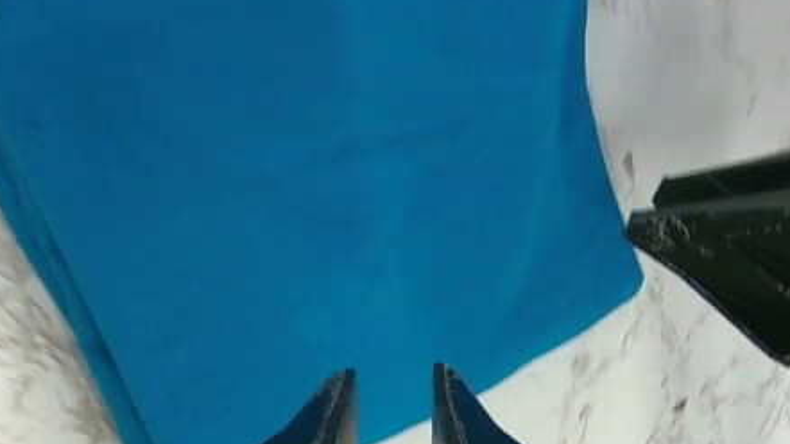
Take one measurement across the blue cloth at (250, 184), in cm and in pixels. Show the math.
Physical size ≈ 23.7 cm
Edges: (14, 231), (591, 118)
Size in pixels = √((591 − 14)² + (231 − 118)²) = 588 px
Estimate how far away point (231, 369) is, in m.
0.262
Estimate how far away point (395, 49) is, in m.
0.256
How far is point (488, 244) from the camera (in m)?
0.303
